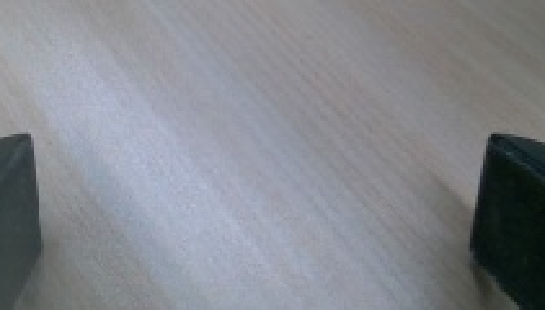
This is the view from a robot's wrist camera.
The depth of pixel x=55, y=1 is 125 mm.
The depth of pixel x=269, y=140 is 114 mm.
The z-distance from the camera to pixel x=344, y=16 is 130 mm.
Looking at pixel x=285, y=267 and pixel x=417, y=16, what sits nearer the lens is pixel x=285, y=267.
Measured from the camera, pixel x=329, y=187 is 110 mm away.
